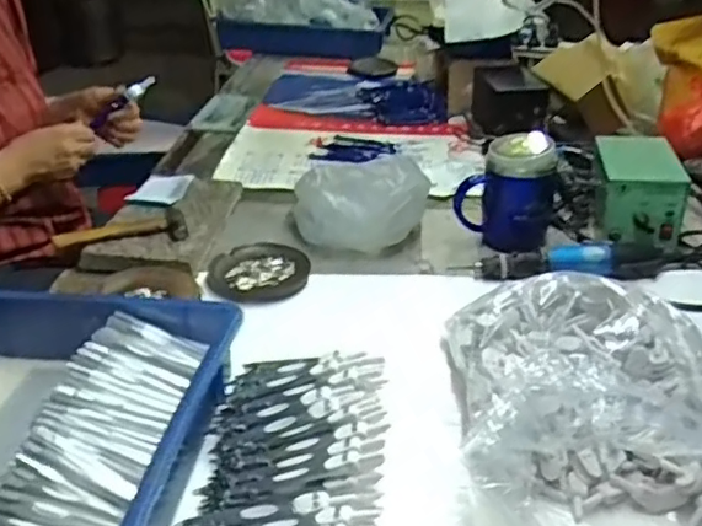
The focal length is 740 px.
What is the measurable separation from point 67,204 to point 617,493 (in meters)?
1.015

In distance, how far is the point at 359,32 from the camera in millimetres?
2228

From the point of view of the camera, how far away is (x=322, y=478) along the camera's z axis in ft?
1.677

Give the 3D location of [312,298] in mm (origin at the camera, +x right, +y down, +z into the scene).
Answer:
(-53, 48, 1020)

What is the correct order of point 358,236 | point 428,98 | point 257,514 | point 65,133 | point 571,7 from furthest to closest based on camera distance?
1. point 571,7
2. point 428,98
3. point 65,133
4. point 358,236
5. point 257,514

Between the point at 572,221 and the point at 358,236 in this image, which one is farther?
the point at 572,221

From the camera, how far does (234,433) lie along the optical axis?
1.993ft

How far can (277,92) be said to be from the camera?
1.818 m

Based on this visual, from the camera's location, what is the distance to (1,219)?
1.070 metres

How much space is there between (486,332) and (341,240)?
0.345m

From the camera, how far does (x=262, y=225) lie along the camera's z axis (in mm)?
1088

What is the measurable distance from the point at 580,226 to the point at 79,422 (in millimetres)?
772

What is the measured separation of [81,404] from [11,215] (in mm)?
597

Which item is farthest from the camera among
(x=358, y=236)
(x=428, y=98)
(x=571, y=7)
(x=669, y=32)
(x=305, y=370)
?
(x=571, y=7)

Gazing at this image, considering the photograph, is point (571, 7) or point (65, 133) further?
point (571, 7)

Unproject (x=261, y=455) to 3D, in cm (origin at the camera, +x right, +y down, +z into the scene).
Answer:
(-6.8, 14.6, 55.8)

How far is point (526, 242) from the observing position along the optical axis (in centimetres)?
100.7

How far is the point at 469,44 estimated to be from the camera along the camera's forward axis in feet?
5.662

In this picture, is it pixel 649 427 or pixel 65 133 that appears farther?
pixel 65 133

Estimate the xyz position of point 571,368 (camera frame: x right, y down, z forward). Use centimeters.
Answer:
(16.3, 7.8, 54.7)

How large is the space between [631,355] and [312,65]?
5.291ft

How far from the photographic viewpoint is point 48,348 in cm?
74.9

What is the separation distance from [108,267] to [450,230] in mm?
468
